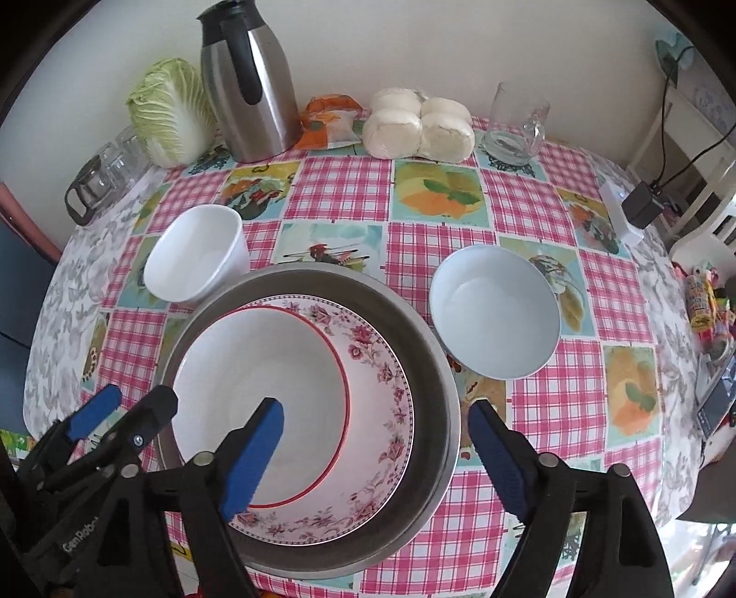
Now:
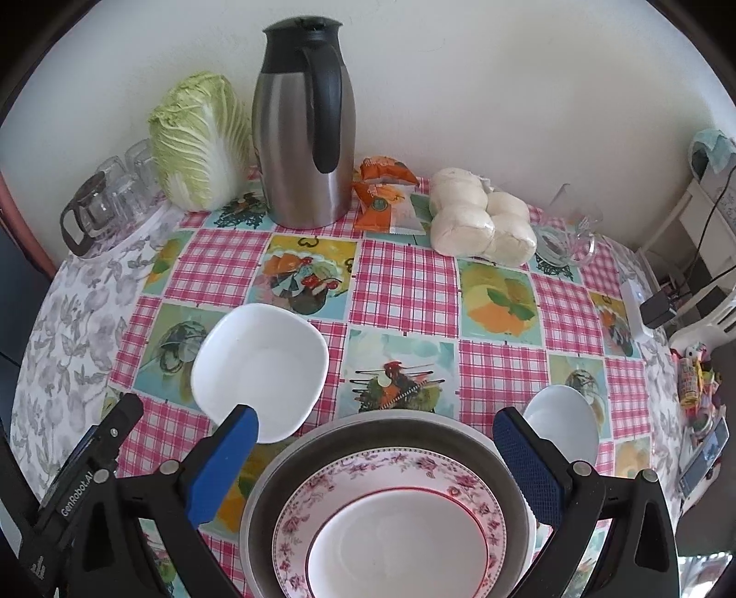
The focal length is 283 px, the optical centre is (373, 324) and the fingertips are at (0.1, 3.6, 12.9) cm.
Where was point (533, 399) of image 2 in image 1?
[452, 255]
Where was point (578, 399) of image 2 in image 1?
[527, 267]
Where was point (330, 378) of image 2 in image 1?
[261, 264]
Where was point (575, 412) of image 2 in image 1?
[524, 283]
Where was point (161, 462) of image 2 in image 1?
[128, 360]
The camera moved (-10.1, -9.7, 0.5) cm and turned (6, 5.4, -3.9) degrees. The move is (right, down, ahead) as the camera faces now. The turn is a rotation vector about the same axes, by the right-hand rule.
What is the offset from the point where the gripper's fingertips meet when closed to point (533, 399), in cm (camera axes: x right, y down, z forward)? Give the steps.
Same point in image 1: (452, 255)
Lens distortion: too large to triangulate
Depth by eye ≈ 22.2 cm
Right of the camera ≈ 14.7 cm
Down from the camera ≈ 6.8 cm
From the fingertips = (right, down, depth) - fingertips = (14.7, 6.8, 22.2) - (0.1, 3.6, 12.9) = (14.6, 3.2, 9.3) cm
Between the fingers? no
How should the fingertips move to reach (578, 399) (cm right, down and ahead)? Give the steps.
Same point in image 1: (527, 267)
Lens distortion: too large to triangulate
Depth by eye ≈ 22.8 cm
Right of the camera ≈ 21.2 cm
Down from the camera ≈ 7.8 cm
From the fingertips = (right, down, depth) - fingertips = (21.2, 7.8, 22.8) - (0.1, 3.6, 12.9) = (21.1, 4.2, 9.9) cm
Between the fingers? no
